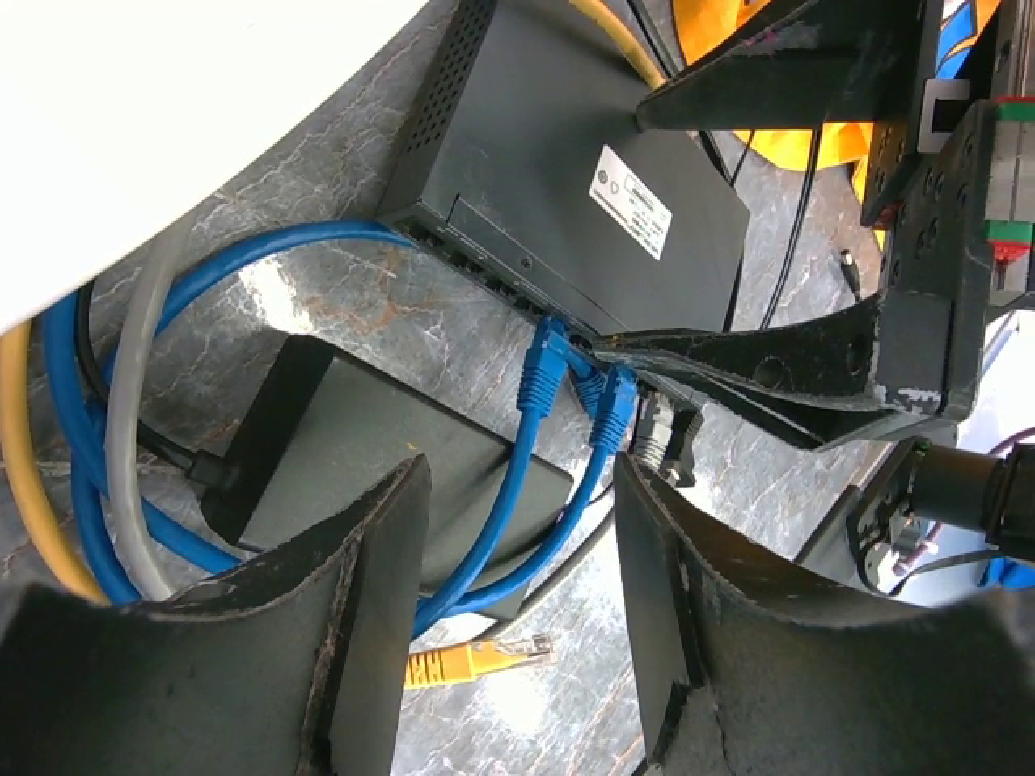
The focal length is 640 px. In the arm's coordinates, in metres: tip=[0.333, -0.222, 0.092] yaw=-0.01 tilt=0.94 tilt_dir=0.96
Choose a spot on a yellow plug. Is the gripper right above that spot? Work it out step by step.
Yellow plug: pixel (458, 663)
Going straight down, the gripper lands at: (420, 435)
Error right in the image ≈ -0.009 m (measured parallel to the ground, though from here the point appears right of the landing spot)
Error up in the image ≈ -0.054 m
Image right, in the arm's axes = (cos(yaw), sin(yaw)) = (cos(-0.01), sin(-0.01)) = (1.000, -0.010)
Image up, in the arm's axes = (-sin(yaw), cos(yaw)) = (0.010, 1.000)
Move = error right · image right + error up · image up = -0.009 · (1.000, -0.010) + (-0.054) · (0.010, 1.000) = (-0.010, -0.054) m
Target = tip + move = (0.333, -0.222) + (-0.010, -0.054) = (0.323, -0.276) m
Distance to move = √((-0.010)² + (-0.054)²) = 0.055 m
Lined up (within 0.02 m)? 0.055 ≥ 0.02, so no
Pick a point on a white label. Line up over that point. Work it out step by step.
White label: pixel (620, 193)
Going straight down, the gripper lands at: (420, 435)
Error right in the image ≈ 0.086 m
Error up in the image ≈ 0.078 m
Image right, in the arm's axes = (cos(yaw), sin(yaw)) = (cos(-0.01), sin(-0.01)) = (1.000, -0.010)
Image up, in the arm's axes = (-sin(yaw), cos(yaw)) = (0.010, 1.000)
Move = error right · image right + error up · image up = 0.086 · (1.000, -0.010) + 0.078 · (0.010, 1.000) = (0.087, 0.077) m
Target = tip + move = (0.333, -0.222) + (0.087, 0.077) = (0.420, -0.145) m
Distance to move = √(0.087² + 0.077²) = 0.116 m
Lined up to begin with (within 0.02 m)? 0.116 ≥ 0.02, so no
